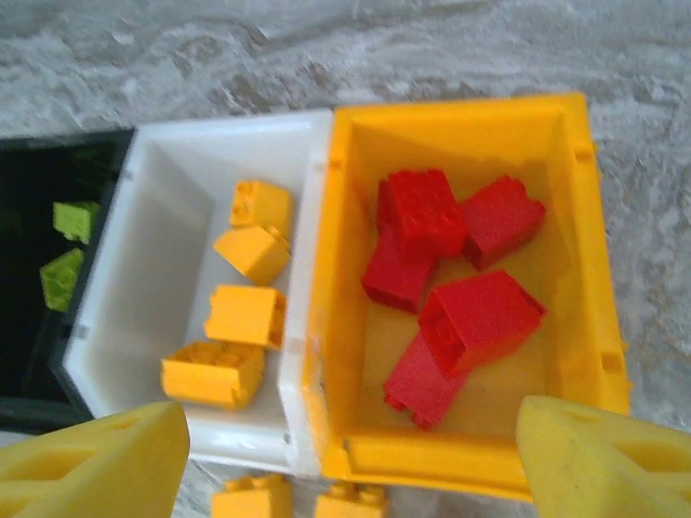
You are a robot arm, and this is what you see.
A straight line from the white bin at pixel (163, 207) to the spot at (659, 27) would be 0.346 meters long.
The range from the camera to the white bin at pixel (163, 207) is 0.256 meters.
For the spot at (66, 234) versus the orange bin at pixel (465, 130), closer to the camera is the orange bin at pixel (465, 130).
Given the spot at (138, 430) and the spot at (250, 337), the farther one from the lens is the spot at (250, 337).
